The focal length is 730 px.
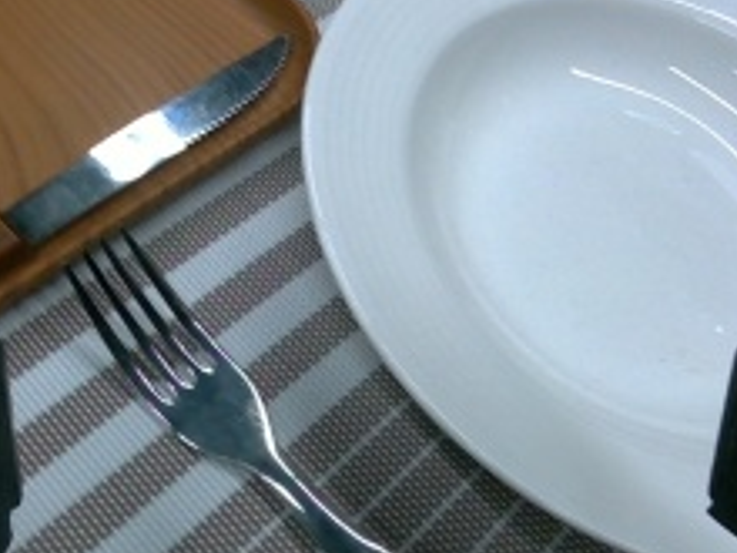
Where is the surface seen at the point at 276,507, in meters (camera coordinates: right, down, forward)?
(-0.022, 0.055, 0.170)

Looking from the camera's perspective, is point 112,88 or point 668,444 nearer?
point 668,444

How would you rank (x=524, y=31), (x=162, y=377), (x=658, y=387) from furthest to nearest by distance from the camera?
(x=524, y=31) > (x=658, y=387) > (x=162, y=377)

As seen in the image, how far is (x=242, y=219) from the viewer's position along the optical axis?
20.7 cm

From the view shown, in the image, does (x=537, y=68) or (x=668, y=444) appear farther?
(x=537, y=68)

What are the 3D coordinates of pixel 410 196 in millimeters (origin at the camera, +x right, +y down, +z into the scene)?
(10, -20, 192)

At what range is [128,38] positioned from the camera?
224 millimetres

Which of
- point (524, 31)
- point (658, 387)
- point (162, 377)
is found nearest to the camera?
point (162, 377)

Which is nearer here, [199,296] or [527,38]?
[199,296]

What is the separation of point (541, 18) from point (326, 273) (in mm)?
110

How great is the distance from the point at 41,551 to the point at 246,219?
102 millimetres

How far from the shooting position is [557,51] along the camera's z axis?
247mm

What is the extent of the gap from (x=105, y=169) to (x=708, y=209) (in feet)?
0.603

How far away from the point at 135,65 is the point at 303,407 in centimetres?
11.7

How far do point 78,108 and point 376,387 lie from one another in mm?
117

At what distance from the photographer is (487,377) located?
0.169 metres

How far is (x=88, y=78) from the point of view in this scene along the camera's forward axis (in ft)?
0.700

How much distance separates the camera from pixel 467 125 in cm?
22.8

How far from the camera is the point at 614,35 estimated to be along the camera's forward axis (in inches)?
9.92

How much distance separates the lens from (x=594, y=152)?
0.241 meters

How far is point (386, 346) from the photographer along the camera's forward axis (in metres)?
0.159

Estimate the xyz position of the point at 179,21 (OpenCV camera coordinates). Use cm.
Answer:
(-6.1, -8.1, 23.2)
